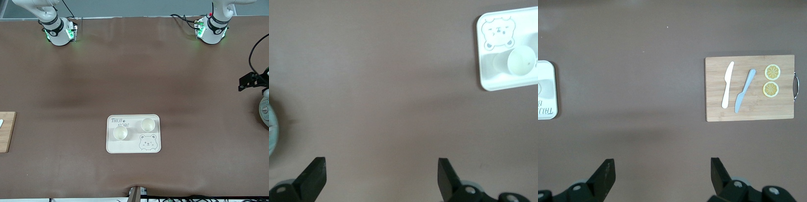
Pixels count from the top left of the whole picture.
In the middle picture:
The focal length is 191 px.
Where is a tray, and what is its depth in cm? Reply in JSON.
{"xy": [490, 76], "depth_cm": 56.5}
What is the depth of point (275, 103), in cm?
53.3
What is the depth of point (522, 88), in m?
0.581
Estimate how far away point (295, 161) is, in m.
0.560
